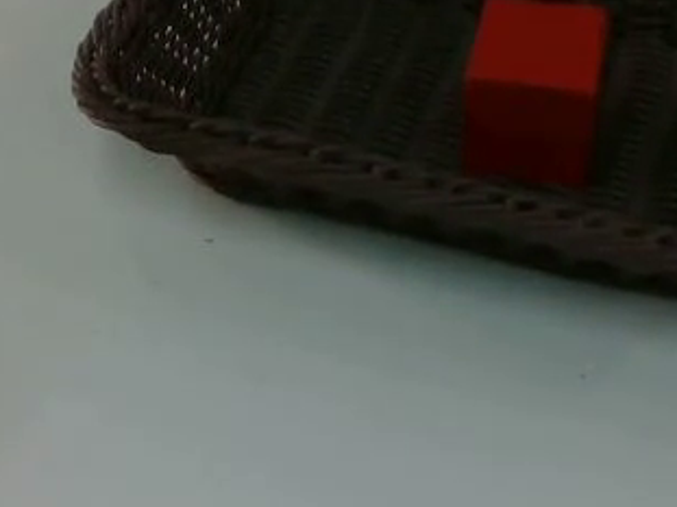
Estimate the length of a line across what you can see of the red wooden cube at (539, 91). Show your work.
Real size ≈ 4.8 cm
Endpoints: (467, 82), (596, 99)
Size in pixels = √((596 − 467)² + (99 − 82)²) = 130 px
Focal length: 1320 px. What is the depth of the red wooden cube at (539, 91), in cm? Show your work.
Depth = focal length × real size ÷ size in pixels = 1320 × 4.8 ÷ 130 = 48.7 cm
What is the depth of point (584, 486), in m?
0.446
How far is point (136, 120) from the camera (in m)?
0.491
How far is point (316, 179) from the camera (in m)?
0.476
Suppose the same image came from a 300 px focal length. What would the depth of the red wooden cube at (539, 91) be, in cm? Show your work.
Depth = focal length × real size ÷ size in pixels = 300 × 4.8 ÷ 130 = 11.1 cm
